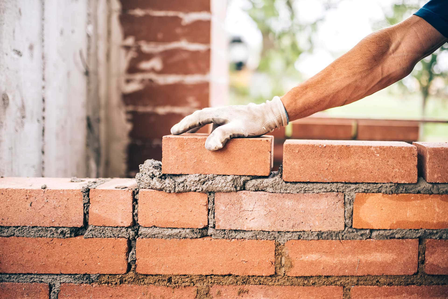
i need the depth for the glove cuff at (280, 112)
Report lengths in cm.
75.2 centimetres
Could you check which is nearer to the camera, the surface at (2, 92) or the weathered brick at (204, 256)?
The weathered brick at (204, 256)
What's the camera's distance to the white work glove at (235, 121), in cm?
73.0 centimetres
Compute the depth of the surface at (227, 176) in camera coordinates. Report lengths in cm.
71.9 centimetres
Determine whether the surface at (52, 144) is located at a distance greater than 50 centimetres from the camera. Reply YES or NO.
YES
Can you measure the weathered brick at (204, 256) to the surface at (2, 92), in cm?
54.5 centimetres
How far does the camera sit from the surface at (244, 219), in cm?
72.6 centimetres
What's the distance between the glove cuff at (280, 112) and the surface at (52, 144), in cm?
60.5 centimetres
